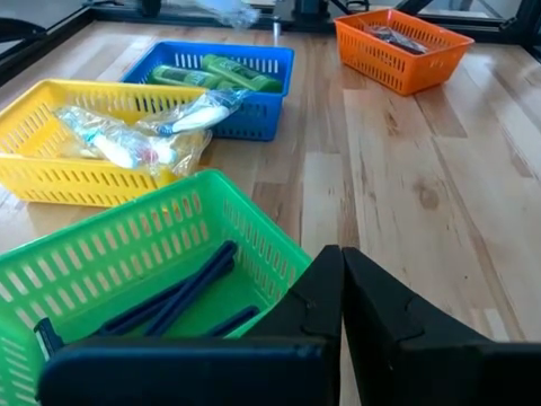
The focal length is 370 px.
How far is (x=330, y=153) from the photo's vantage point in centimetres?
35.7

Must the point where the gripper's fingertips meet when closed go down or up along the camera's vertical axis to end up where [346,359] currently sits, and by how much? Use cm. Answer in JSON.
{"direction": "down", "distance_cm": 7.1}

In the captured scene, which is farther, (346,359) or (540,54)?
(540,54)

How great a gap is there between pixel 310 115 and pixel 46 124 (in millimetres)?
251

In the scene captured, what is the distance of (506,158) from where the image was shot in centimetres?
34.6

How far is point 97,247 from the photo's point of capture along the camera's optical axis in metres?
0.22

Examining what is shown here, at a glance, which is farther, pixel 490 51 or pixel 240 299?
pixel 490 51

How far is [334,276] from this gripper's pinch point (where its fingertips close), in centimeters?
2.8

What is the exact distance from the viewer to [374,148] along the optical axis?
362 mm

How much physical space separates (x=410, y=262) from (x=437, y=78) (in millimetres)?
304

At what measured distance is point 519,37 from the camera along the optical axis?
1.876 feet

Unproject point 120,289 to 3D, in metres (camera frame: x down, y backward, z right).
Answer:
(0.055, -0.241, -0.095)

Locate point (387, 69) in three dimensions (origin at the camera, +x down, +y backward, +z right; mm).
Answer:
(-166, -441, 145)

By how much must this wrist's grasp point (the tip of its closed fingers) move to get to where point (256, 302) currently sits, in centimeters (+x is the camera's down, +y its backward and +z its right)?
(4.3, -12.5, -2.9)

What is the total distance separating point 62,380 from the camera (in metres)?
0.04

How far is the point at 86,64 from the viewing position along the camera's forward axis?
51.2 centimetres

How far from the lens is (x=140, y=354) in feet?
0.12

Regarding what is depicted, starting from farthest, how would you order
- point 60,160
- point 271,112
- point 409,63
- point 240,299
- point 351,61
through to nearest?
point 351,61
point 409,63
point 271,112
point 60,160
point 240,299

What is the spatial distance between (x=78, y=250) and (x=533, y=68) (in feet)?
2.07

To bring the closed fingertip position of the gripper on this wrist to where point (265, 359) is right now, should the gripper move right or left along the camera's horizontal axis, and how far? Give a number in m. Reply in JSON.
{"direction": "left", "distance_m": 0.022}

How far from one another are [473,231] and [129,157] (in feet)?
0.85

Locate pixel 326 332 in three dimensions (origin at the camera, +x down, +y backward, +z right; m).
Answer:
(0.021, -0.059, 0.009)

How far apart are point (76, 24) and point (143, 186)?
0.48 metres

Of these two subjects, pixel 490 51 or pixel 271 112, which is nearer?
pixel 271 112

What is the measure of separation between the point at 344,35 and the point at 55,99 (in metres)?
0.34

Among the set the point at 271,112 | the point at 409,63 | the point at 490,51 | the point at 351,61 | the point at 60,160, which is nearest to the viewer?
the point at 60,160

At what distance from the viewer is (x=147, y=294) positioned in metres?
0.24
